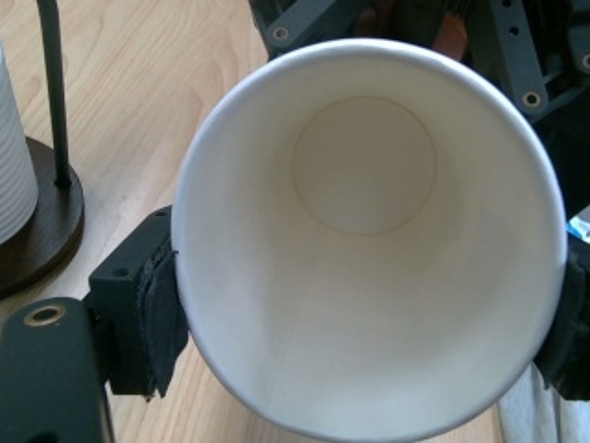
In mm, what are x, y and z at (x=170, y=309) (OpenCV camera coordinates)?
(-25, 17, 80)

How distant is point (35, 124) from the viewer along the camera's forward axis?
25.6 cm

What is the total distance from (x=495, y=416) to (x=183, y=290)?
24.2 centimetres

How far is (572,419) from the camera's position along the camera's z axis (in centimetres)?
23.6

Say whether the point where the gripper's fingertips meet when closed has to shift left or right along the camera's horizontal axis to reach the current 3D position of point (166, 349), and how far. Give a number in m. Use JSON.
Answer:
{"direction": "left", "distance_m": 0.036}

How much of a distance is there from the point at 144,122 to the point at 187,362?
0.569 ft

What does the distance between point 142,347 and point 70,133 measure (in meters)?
0.238

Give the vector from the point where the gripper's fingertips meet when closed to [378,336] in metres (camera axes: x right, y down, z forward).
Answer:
(0.009, 0.025, -0.019)

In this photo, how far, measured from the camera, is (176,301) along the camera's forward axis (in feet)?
0.268

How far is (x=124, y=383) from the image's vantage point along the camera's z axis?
0.073 m

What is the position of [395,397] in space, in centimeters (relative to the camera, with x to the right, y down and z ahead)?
(2.1, 3.6, 8.2)

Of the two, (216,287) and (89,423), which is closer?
(89,423)

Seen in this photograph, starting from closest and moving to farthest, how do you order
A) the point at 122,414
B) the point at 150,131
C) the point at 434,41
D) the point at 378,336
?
the point at 378,336, the point at 434,41, the point at 122,414, the point at 150,131

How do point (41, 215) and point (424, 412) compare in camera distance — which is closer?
point (424, 412)

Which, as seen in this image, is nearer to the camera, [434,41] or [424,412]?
[424,412]

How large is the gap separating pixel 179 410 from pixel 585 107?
0.271 meters

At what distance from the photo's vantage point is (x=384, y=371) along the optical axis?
8.6 cm

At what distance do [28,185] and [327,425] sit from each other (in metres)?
0.191

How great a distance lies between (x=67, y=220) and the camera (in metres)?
0.215

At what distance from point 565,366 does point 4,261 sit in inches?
8.78

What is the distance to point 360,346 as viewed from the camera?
0.092 metres

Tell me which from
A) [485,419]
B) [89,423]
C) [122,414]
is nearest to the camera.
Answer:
[89,423]

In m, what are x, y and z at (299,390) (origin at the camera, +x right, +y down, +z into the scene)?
(0.001, 0.035, 0.083)

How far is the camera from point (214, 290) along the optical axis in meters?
0.084

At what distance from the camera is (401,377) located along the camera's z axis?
0.084 metres

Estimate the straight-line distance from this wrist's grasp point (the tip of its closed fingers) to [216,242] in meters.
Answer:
0.038

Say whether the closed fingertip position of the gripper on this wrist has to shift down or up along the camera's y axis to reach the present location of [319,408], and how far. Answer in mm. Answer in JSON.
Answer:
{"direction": "down", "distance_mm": 36}
